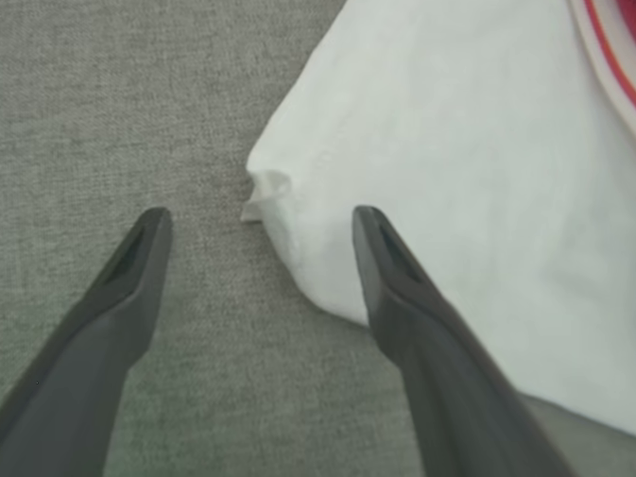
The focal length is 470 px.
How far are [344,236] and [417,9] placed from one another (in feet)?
0.230

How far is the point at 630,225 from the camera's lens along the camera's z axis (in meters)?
0.127

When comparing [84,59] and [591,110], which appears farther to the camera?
[591,110]

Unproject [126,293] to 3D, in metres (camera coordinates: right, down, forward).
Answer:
(-0.032, 0.009, 0.075)

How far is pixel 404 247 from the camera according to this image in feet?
0.306

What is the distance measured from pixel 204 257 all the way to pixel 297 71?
0.057 m

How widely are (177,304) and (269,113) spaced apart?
0.054 metres

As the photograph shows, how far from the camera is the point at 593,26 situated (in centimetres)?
14.0

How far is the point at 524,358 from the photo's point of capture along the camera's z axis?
11.8 cm

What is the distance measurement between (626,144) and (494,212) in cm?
4.2

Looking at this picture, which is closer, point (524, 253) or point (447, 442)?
point (447, 442)

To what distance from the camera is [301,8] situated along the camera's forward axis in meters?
0.130

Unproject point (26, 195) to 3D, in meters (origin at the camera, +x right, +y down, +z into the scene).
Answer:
(-0.071, -0.010, 0.102)

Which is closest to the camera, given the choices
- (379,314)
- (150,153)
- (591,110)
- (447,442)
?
(447,442)

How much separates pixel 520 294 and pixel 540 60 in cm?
6.7

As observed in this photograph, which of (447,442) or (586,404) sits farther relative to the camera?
(586,404)

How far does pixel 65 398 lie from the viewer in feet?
0.203

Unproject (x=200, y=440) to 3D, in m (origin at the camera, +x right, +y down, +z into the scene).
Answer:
(-0.026, 0.044, 0.102)

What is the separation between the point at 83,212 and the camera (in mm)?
105

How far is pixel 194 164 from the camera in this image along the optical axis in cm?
11.3

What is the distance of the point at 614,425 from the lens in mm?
121

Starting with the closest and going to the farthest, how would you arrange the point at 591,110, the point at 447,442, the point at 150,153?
the point at 447,442
the point at 150,153
the point at 591,110

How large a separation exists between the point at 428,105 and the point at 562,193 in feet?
0.133
